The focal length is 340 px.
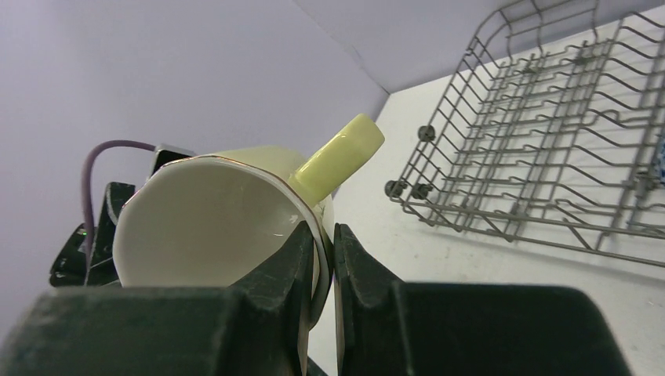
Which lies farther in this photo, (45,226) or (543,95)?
(45,226)

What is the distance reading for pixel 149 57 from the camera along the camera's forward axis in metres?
0.715

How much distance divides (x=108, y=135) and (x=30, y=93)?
140mm

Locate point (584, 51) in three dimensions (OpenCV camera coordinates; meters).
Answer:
(0.410, -0.220, 0.541)

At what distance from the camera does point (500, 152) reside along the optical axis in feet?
1.823

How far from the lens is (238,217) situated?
0.159 m

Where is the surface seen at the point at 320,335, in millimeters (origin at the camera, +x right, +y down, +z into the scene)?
(-18, 279, 638)

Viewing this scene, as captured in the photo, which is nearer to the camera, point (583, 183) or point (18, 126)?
point (583, 183)

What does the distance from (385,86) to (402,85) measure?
0.200 feet

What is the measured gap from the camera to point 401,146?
2.653ft

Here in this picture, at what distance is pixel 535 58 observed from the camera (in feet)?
2.020

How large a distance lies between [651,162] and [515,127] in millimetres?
205

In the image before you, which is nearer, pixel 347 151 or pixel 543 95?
pixel 347 151

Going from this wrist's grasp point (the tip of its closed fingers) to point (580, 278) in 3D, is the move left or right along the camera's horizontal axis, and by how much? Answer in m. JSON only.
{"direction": "right", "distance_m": 0.277}

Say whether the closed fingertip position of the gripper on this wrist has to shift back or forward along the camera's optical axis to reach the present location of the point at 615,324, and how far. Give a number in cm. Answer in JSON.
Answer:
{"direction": "forward", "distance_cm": 17.5}

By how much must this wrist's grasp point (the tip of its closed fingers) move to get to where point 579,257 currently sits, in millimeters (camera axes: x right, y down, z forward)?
(286, 61, 232)

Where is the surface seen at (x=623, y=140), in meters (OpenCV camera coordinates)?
(0.364, -0.058, 0.418)

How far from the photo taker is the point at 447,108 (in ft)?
2.445

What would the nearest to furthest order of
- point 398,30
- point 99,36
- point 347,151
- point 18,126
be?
point 347,151 < point 18,126 < point 99,36 < point 398,30

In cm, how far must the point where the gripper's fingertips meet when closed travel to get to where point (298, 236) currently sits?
2.9

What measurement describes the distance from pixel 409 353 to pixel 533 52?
29.90 inches

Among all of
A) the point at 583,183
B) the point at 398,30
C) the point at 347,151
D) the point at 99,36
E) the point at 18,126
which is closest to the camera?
the point at 347,151

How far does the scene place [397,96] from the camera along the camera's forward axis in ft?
3.187

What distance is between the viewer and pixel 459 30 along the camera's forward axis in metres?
0.714

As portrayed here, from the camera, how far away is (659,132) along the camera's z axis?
0.391m

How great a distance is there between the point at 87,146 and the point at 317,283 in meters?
0.734

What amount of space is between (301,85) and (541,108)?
55.7 centimetres
